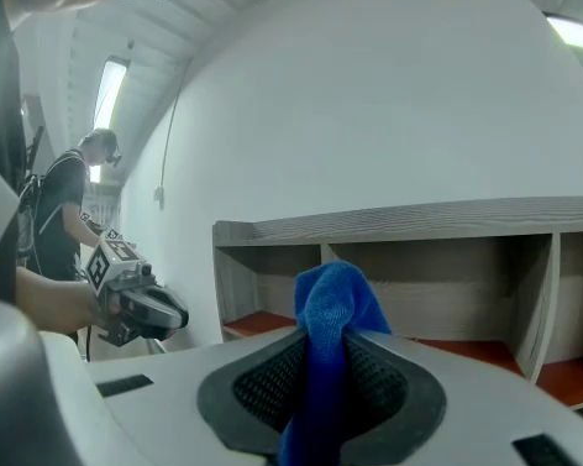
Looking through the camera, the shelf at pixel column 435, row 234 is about 0.182 m away.
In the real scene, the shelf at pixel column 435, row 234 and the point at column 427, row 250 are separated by 0.132 m, point to point.
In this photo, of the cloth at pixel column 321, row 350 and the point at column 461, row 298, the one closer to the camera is the cloth at pixel column 321, row 350.
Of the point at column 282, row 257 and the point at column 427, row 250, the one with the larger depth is the point at column 282, row 257.
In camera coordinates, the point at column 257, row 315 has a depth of 0.513 m.
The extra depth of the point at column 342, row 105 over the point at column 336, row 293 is 0.299 m.
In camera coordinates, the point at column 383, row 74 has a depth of 0.336 m.
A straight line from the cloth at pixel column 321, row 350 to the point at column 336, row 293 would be 0.034 m long.
